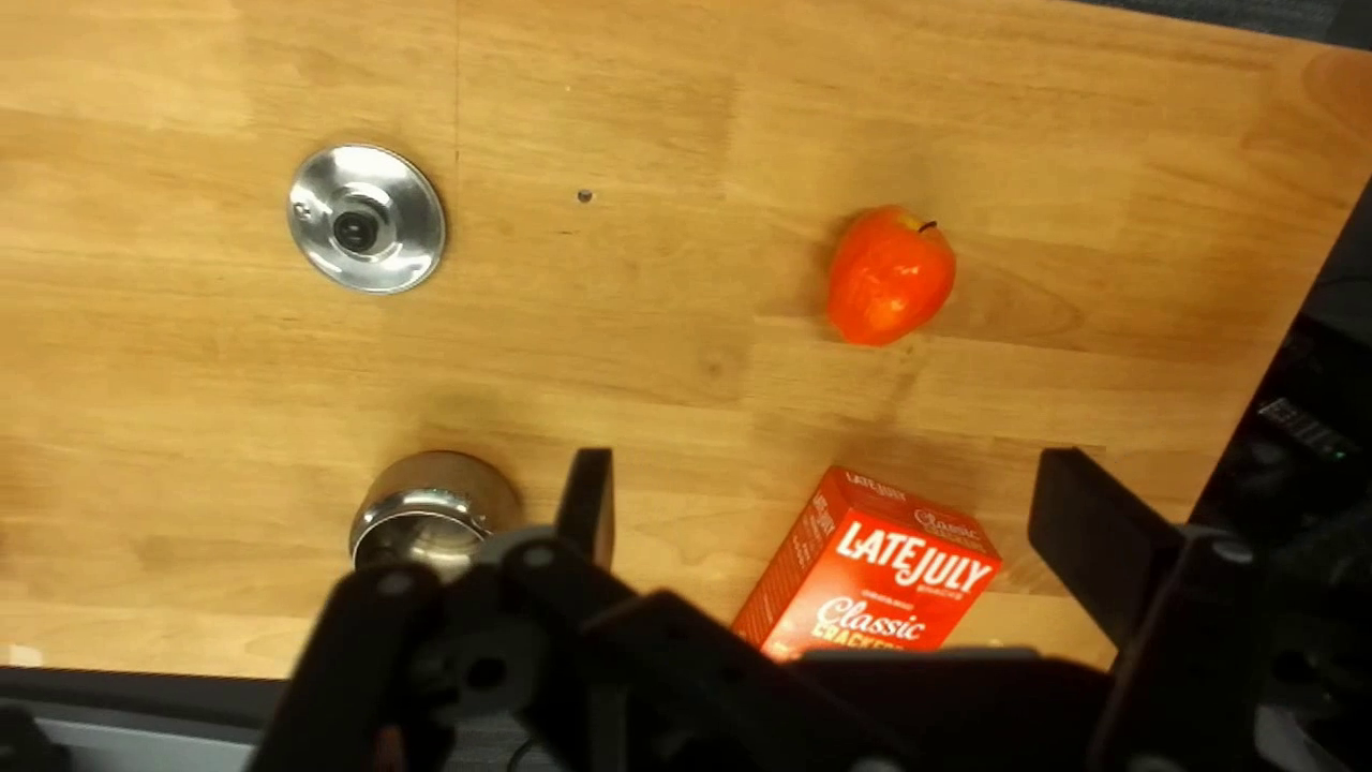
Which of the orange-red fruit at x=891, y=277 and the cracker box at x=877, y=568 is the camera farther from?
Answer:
The cracker box
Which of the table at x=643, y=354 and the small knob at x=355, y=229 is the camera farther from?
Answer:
The table
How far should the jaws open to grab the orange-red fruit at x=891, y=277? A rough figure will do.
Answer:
Approximately 8 cm
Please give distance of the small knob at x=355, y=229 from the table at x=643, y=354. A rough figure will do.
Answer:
Approximately 20 cm
